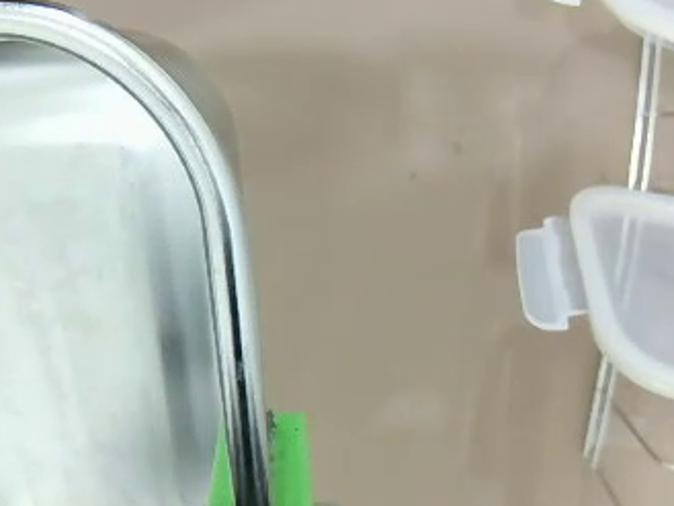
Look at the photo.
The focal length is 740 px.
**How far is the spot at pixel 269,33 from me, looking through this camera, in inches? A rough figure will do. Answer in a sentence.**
The distance between the lens and the spot at pixel 269,33 is 15in.

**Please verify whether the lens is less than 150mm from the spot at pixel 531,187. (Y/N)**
N

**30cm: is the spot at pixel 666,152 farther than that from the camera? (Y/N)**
Y

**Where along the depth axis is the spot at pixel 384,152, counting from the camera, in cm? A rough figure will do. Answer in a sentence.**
From the viewpoint of this photo, the spot at pixel 384,152 is 38cm away.

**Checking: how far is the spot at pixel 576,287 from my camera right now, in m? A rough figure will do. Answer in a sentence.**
Seen from the camera, the spot at pixel 576,287 lies at a depth of 0.27m.

